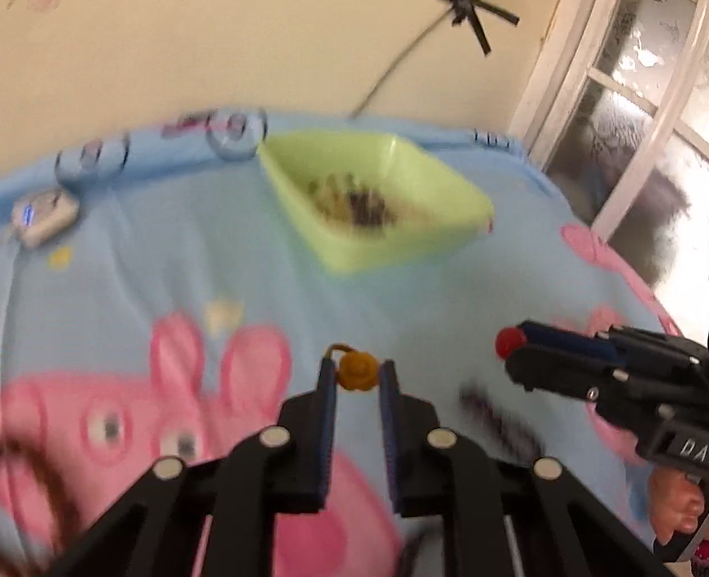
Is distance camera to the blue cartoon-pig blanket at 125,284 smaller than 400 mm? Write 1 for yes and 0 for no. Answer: 1
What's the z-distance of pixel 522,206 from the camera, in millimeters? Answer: Around 442 mm
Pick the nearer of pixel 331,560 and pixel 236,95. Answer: Pixel 331,560
